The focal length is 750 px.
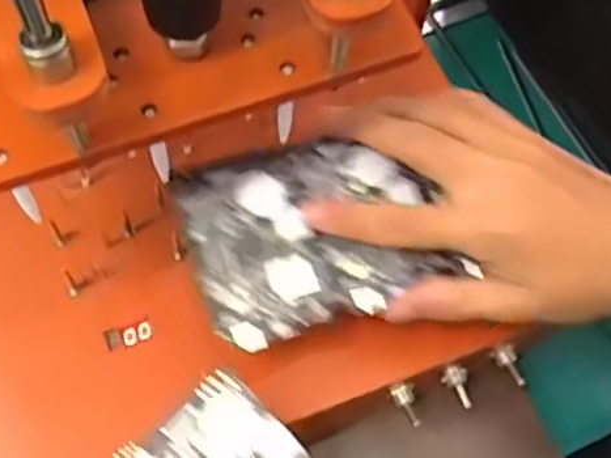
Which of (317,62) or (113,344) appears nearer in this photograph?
(317,62)

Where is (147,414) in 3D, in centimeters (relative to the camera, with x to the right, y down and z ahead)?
(-7.7, 9.0, 36.4)

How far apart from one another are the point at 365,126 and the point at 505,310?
0.10 m

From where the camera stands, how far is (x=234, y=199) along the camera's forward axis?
13.30 inches

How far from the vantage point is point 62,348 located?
36.6 cm

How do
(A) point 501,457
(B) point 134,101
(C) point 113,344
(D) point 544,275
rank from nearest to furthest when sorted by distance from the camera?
(B) point 134,101
(D) point 544,275
(C) point 113,344
(A) point 501,457

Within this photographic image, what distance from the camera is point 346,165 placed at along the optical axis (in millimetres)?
355

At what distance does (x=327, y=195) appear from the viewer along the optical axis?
34.6 centimetres

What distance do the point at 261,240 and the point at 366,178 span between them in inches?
2.39

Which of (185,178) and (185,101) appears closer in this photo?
(185,101)

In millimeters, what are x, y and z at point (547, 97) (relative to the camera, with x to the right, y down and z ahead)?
(173, -94, 548)

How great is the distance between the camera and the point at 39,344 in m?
0.37

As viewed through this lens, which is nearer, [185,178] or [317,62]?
[317,62]

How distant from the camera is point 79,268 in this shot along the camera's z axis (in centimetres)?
38.1

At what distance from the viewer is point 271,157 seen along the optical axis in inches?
13.75

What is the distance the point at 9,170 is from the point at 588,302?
0.798 feet

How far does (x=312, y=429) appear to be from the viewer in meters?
0.41

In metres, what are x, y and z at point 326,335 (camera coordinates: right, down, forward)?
(0.011, 0.056, 0.395)

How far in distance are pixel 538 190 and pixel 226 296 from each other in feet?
0.46

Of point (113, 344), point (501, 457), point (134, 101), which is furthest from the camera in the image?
point (501, 457)

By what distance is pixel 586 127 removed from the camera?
21.07 inches

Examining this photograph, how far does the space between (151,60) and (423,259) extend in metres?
0.15

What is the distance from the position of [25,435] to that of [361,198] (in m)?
0.19
